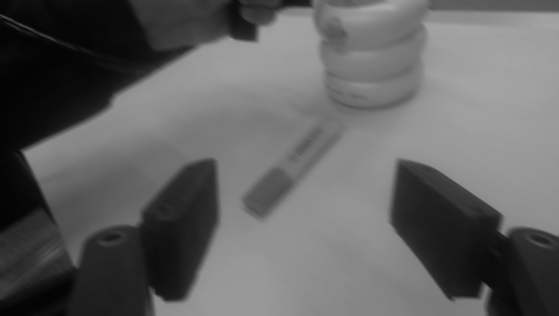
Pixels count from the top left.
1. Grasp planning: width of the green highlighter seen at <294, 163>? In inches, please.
0.9in
